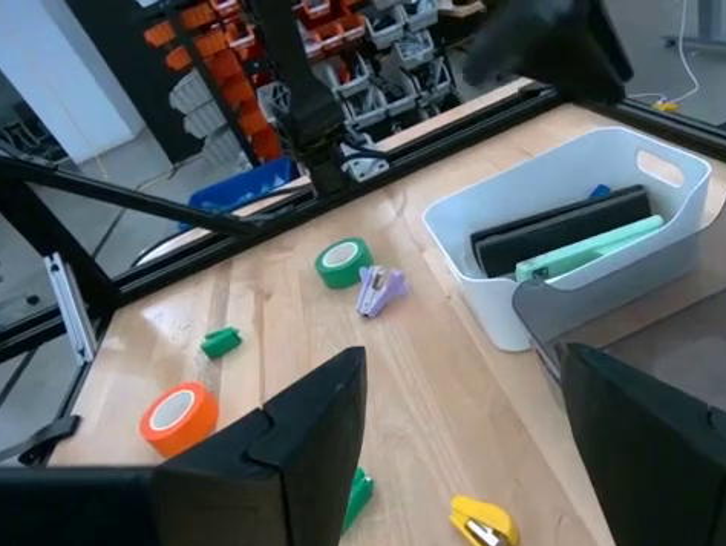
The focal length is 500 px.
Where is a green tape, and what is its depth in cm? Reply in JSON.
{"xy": [346, 255], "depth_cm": 54.1}
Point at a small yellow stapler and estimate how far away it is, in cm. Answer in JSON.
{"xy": [483, 522], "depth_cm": 27.1}
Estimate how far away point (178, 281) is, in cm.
70.2
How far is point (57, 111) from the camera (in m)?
4.389
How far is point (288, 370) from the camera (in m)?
0.459
